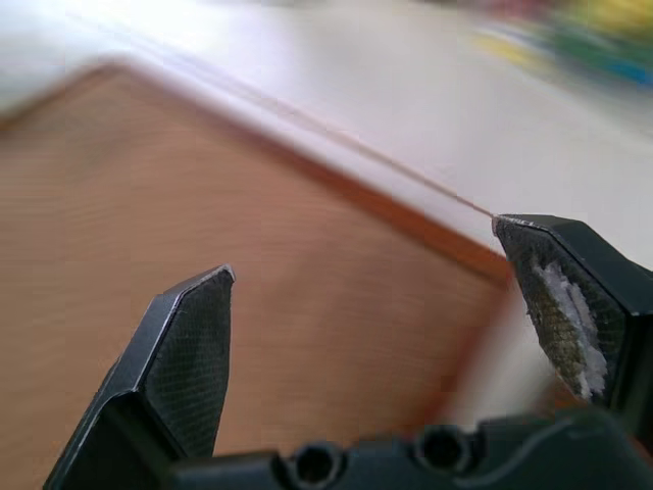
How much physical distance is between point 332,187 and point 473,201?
0.093 metres

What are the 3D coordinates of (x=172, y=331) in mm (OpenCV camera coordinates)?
(-26, 15, 70)

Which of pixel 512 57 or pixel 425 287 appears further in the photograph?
pixel 512 57

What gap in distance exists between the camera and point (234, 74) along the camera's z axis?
348 millimetres

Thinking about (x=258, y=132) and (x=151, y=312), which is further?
(x=258, y=132)

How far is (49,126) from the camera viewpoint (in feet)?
1.005

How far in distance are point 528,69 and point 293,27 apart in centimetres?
22.3

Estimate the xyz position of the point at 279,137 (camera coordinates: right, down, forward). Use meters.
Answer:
(-0.033, -0.080, 0.299)

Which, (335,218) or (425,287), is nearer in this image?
(425,287)

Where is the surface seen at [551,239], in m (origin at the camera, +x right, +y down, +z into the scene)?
(0.042, -0.001, 0.074)

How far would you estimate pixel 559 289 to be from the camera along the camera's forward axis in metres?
0.073

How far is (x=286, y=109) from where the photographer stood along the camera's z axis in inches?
12.50

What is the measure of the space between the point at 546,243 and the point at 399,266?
0.150 m

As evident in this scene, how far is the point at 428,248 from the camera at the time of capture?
0.762ft

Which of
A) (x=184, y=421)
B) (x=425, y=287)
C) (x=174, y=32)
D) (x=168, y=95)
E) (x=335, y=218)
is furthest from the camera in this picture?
(x=174, y=32)

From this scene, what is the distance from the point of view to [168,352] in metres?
0.068

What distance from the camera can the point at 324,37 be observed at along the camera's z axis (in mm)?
386

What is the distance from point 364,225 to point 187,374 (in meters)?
0.180

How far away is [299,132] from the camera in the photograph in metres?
0.302

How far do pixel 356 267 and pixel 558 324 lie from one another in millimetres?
153

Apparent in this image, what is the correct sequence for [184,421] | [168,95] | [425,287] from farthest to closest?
1. [168,95]
2. [425,287]
3. [184,421]

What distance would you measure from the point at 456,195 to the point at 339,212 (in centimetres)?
8.1

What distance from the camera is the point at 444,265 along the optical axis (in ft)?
0.739
